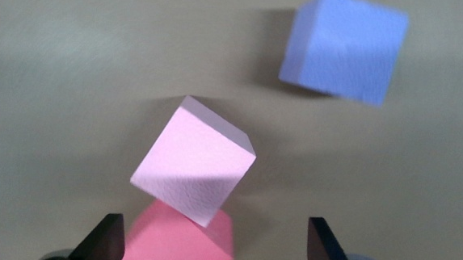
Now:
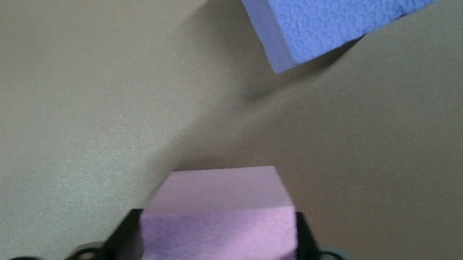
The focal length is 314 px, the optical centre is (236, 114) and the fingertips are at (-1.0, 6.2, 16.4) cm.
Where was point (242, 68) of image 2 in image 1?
[263, 61]
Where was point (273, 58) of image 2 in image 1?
[285, 70]
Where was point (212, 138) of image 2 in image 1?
[216, 86]
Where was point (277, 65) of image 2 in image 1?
[283, 75]
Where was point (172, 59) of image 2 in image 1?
[230, 24]
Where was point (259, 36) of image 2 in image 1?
[287, 53]
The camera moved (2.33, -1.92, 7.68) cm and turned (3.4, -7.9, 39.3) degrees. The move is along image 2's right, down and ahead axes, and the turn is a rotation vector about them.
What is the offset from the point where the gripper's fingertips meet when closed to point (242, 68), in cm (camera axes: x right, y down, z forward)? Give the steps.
Match in image 1: (263, 61)
Lens distortion: small
Corrected for the turn = (263, 61) rotated by (-3.4, 7.9, -39.3) degrees = (269, 59)
Parallax in x = 269 - 242 = 27 px
Pixels from centre = 269 - 236 = 33 px
Depth = (focal length * move right - pixels from centre * move ahead) / parallax = (314 * 2.33 - 33 * 7.68) / 27 = (731.62 - 253.44) / 27 = 478.18 / 27 = 17.7 cm
Right of the camera = (x - centre x) * depth / focal length = (242 - 236) * 17.7 / 314 = 0.3 cm
Down from the camera = (y - centre y) * depth / focal length = (68 - 114) * 17.7 / 314 = -2.6 cm
From the fingertips = (right, down, depth) - fingertips = (0.3, -2.6, 17.7) - (-1.0, 6.2, 16.4) = (1.3, -8.8, 1.3) cm
Between the fingers? no
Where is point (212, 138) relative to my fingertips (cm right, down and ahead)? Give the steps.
Match in image 1: (216, 86)
Lens distortion: small
Corrected for the turn = (216, 86) rotated by (-3.4, 7.9, -39.3) degrees = (249, 108)
Parallax in x = 249 - 212 = 37 px
Pixels from centre = 249 - 236 = 13 px
Depth = (focal length * move right - pixels from centre * move ahead) / parallax = (314 * 2.33 - 13 * 7.68) / 37 = (731.62 - 99.84) / 37 = 631.78 / 37 = 17.1 cm
Right of the camera = (x - centre x) * depth / focal length = (212 - 236) * 17.1 / 314 = -1.3 cm
Down from the camera = (y - centre y) * depth / focal length = (138 - 114) * 17.1 / 314 = 1.3 cm
From the fingertips = (right, down, depth) - fingertips = (-1.3, 1.3, 17.1) - (-1.0, 6.2, 16.4) = (-0.3, -4.9, 0.7) cm
Between the fingers? no
